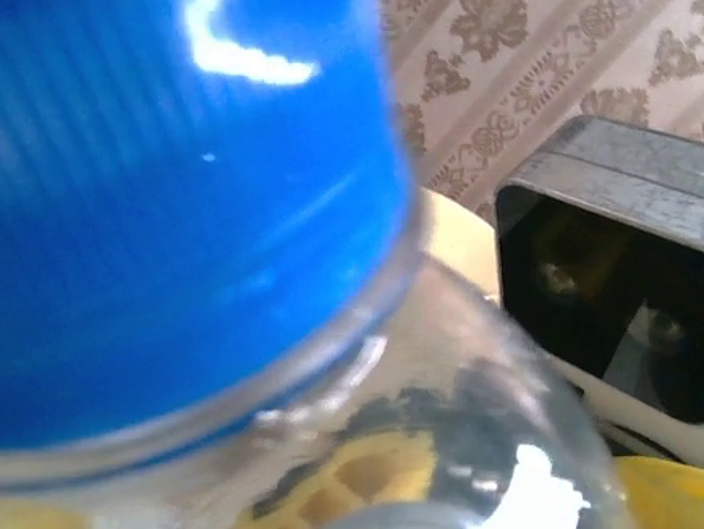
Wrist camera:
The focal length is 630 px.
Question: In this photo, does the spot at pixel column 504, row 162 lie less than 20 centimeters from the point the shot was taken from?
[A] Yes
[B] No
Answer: [B]

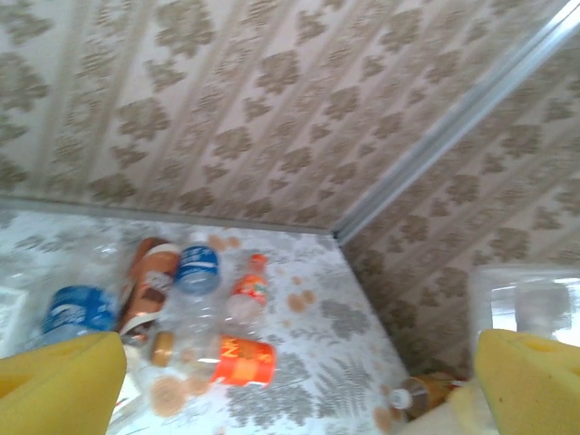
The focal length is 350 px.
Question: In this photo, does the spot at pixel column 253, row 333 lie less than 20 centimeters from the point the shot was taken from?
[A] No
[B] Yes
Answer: [A]

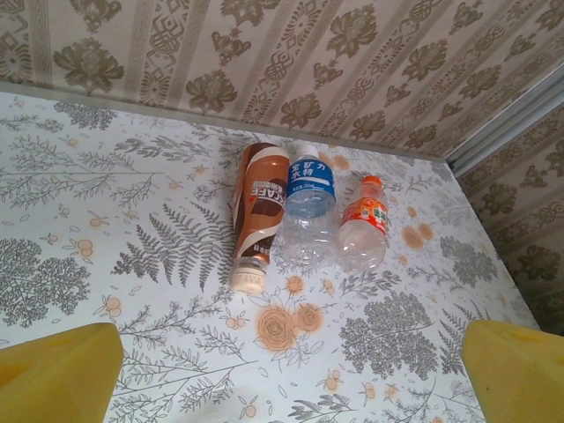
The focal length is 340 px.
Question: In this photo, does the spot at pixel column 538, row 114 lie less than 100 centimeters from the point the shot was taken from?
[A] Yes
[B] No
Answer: [A]

